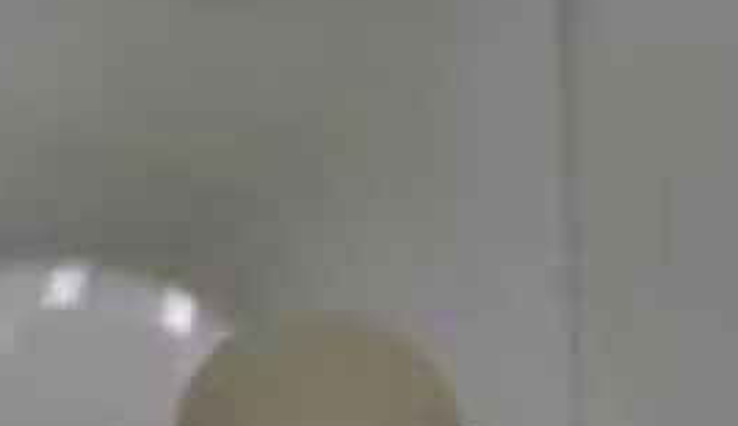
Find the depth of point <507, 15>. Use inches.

21.9 inches

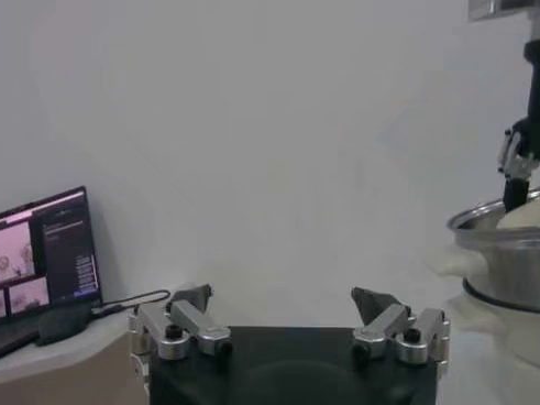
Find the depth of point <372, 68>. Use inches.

26.9 inches

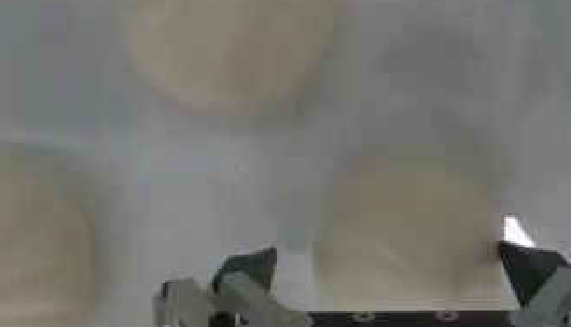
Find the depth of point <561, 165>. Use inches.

9.0 inches

